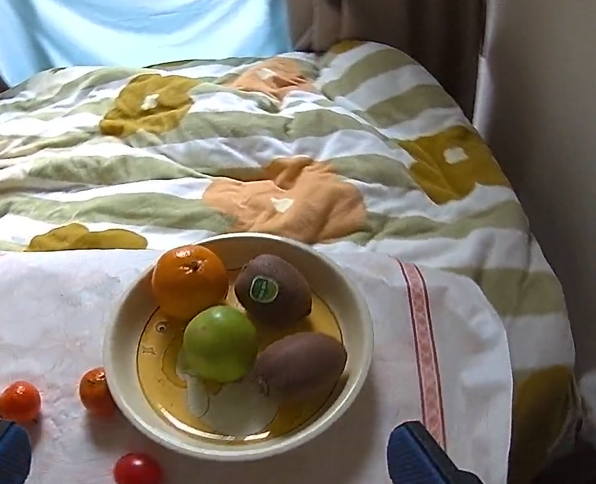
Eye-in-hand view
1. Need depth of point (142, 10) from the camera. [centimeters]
129.1 cm.
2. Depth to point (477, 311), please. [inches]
13.4 in.
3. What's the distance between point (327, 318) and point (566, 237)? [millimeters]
807 mm.
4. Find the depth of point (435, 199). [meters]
0.748 m.
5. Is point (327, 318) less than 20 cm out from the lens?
Nope.
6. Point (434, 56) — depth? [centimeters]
123.1 cm.
